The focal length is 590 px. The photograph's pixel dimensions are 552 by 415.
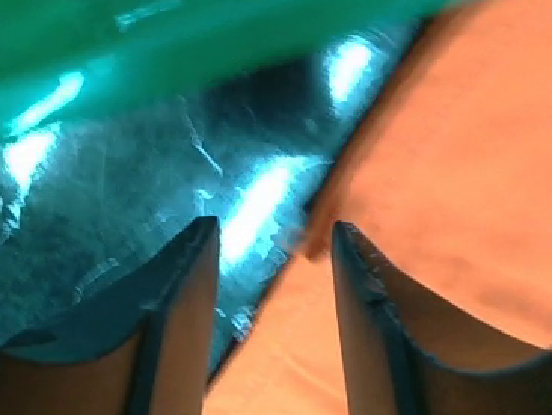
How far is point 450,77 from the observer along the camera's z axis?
0.168m

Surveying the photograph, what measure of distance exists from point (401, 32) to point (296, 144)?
0.045 meters

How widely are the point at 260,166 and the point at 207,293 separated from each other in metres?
0.061

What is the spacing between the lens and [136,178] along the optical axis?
0.179m

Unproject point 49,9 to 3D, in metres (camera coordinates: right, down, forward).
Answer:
(-0.054, -0.047, 0.137)

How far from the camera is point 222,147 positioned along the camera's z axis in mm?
176

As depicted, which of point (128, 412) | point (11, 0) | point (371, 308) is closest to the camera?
point (128, 412)

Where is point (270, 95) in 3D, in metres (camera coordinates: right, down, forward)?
(-0.001, -0.033, 0.169)

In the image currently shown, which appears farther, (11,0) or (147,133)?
(147,133)

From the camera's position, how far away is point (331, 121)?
0.570ft

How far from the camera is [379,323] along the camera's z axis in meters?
0.086

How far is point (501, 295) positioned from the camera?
20.5 centimetres

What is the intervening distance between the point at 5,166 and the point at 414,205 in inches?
4.97

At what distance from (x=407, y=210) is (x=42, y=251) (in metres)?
0.117

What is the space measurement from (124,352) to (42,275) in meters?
0.138

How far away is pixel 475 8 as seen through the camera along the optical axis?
159mm

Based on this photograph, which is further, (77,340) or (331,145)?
(331,145)

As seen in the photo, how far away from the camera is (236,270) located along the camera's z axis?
0.197 metres

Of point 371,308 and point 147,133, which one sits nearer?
point 371,308

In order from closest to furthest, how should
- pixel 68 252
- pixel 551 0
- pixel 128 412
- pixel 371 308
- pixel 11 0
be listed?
pixel 128 412 → pixel 371 308 → pixel 11 0 → pixel 551 0 → pixel 68 252

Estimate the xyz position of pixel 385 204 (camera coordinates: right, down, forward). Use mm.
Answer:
(35, -1, 187)

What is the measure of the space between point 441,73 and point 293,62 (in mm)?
43

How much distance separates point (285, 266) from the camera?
197 mm
